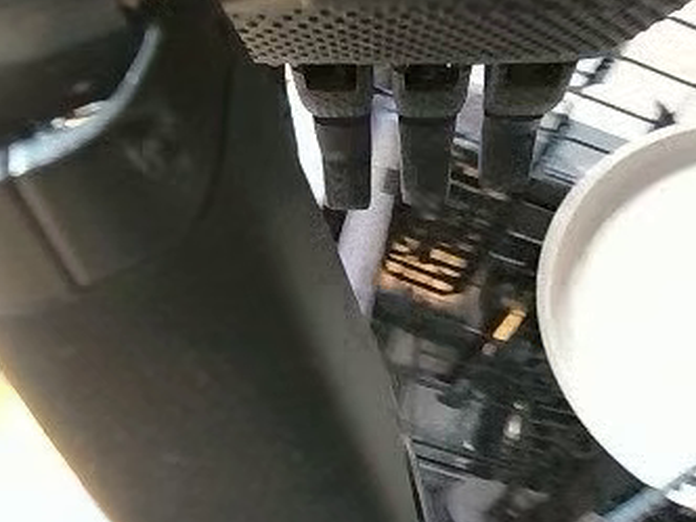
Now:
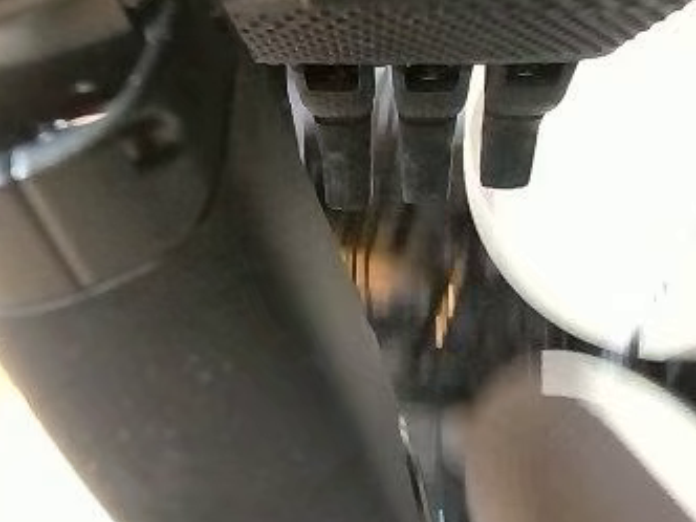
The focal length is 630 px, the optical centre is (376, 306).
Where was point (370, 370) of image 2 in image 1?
on the gripper
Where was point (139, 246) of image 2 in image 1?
on the gripper
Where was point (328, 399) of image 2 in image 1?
on the gripper
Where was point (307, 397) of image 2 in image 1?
on the gripper
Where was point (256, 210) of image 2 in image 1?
on the gripper
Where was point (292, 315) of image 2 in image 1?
on the gripper
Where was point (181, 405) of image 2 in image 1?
on the gripper
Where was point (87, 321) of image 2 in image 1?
on the gripper
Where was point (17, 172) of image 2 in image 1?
on the gripper
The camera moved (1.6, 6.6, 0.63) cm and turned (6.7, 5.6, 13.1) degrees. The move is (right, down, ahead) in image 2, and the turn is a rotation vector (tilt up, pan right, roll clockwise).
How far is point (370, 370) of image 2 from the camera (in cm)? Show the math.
In image 1: it moves with the camera, so can't triangulate
Estimated depth: about 7.3 cm
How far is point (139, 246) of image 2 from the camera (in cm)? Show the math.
In image 1: it moves with the camera, so can't triangulate
Estimated depth: about 4.9 cm
